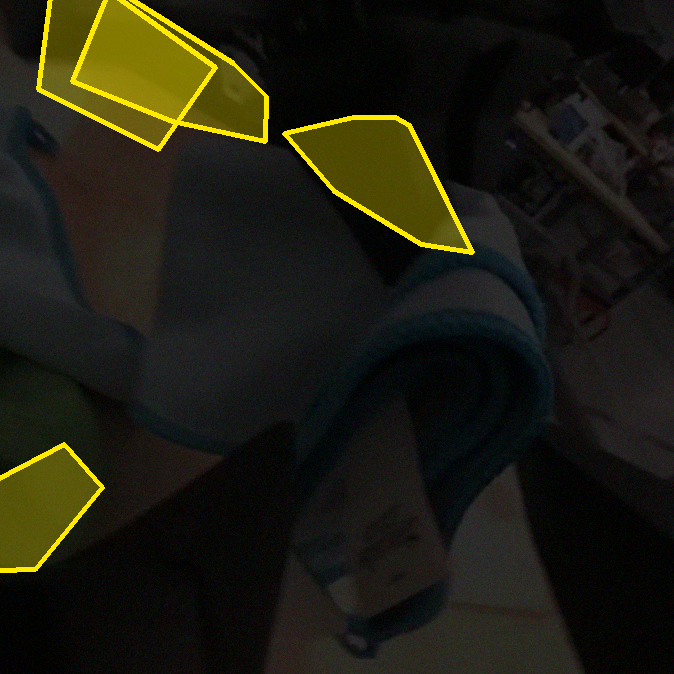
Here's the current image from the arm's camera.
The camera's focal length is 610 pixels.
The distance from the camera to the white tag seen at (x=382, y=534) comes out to 99 millimetres.
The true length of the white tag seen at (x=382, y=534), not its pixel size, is 31 millimetres.
